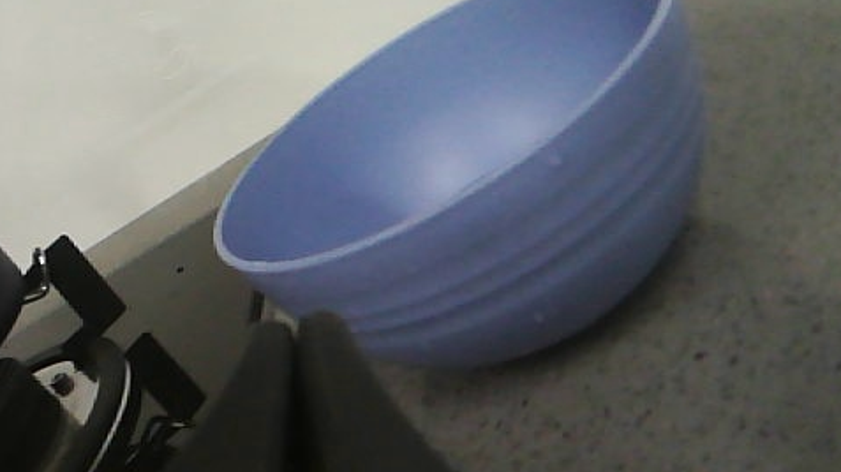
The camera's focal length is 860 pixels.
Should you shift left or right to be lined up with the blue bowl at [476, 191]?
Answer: right
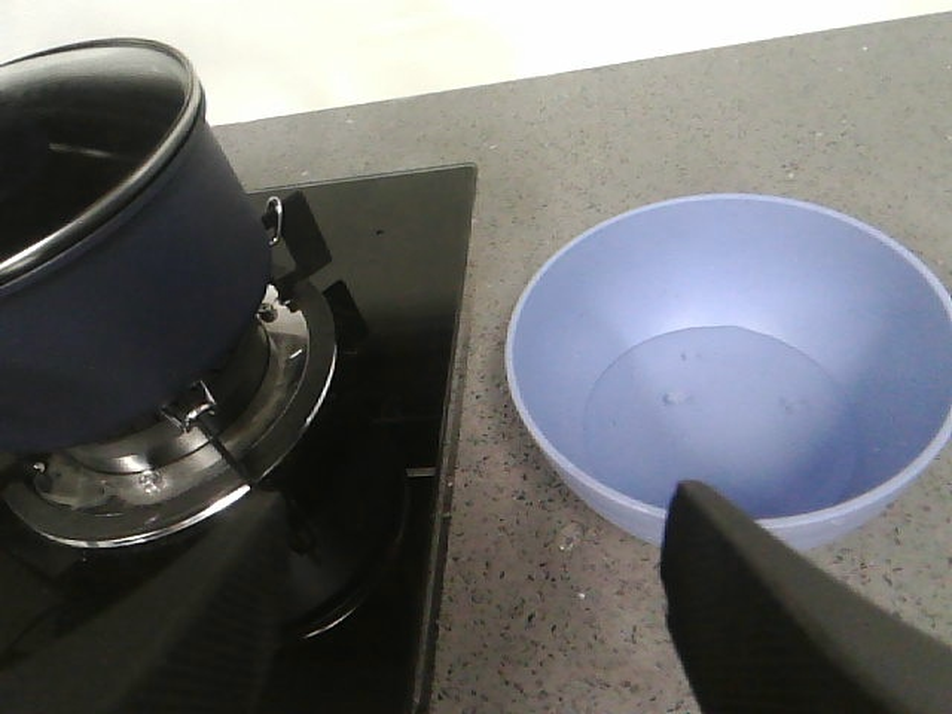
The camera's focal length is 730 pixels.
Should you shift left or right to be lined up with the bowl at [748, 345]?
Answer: right
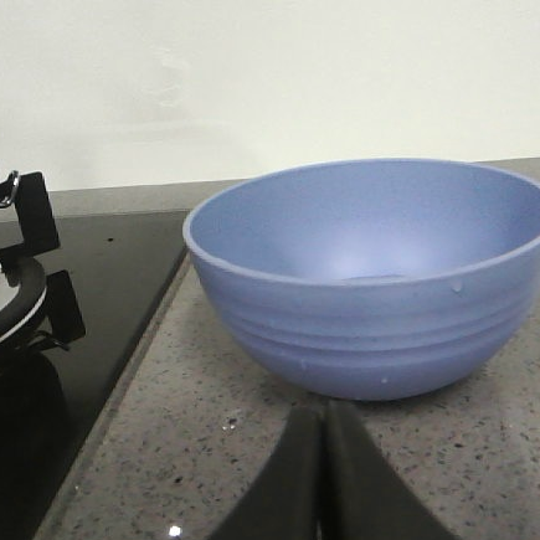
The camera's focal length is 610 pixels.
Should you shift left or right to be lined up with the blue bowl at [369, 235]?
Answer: right
